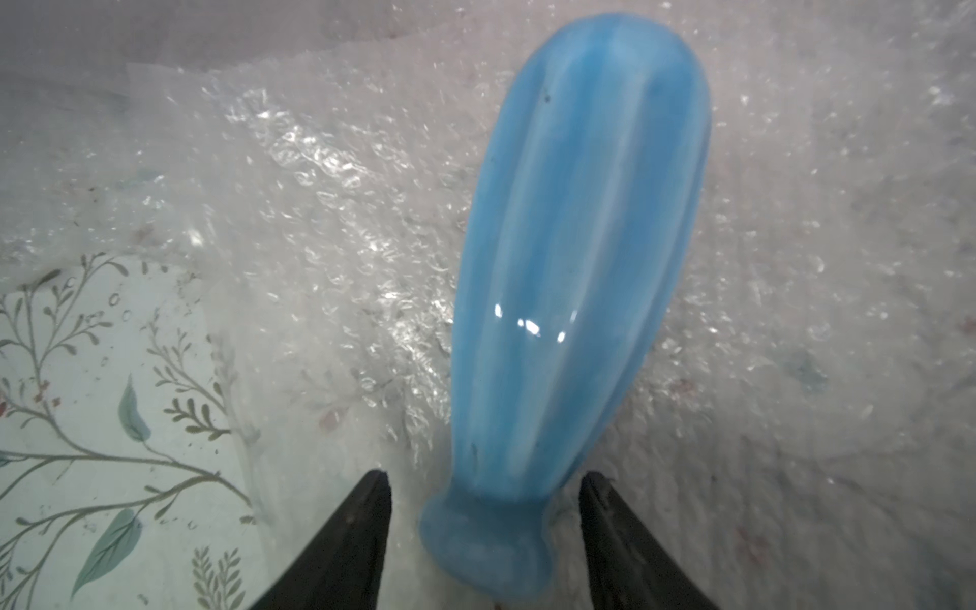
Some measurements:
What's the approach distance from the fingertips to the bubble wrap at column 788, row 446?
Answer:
1.3 cm.
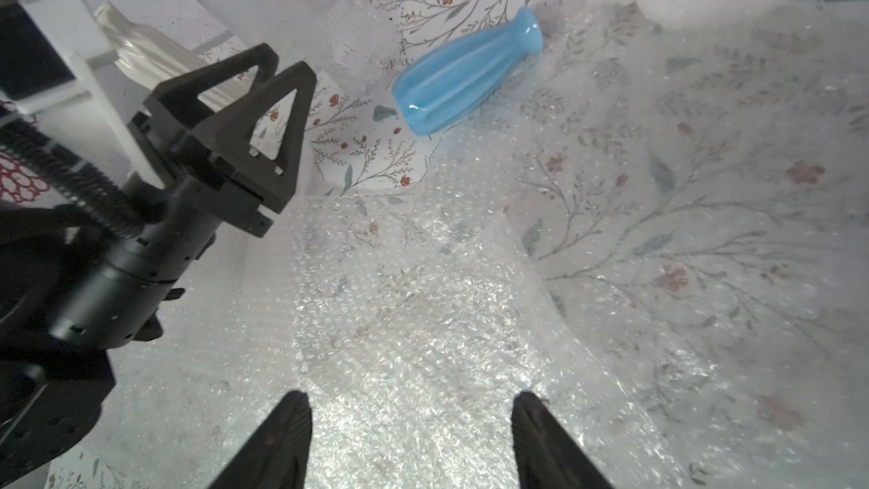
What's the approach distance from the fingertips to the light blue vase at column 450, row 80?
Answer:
24.4 cm.
